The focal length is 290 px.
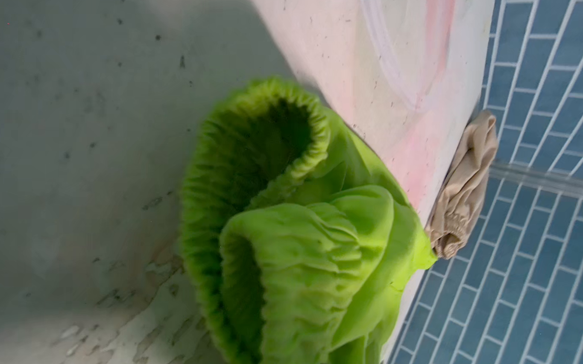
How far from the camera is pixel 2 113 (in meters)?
0.064

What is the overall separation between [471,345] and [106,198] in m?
0.935

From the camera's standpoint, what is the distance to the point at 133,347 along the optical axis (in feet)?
0.349

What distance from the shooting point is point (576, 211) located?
75.8cm

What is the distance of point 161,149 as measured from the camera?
0.316 ft

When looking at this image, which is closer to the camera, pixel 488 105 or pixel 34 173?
pixel 34 173

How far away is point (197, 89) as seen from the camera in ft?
0.334

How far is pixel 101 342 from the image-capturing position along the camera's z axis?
0.095 meters

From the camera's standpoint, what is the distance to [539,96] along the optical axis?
2.031ft

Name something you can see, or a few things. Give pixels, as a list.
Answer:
- gathered elastic waistband (281, 278)

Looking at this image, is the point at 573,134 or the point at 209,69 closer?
the point at 209,69

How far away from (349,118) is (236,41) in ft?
0.350

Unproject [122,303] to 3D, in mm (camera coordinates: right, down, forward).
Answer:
(-61, 41, 98)

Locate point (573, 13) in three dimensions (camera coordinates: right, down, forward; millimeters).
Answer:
(405, -224, 453)

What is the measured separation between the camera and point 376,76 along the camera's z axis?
0.703 feet

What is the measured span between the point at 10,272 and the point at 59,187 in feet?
0.078

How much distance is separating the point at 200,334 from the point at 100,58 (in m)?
0.116

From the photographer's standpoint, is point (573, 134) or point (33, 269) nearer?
point (33, 269)
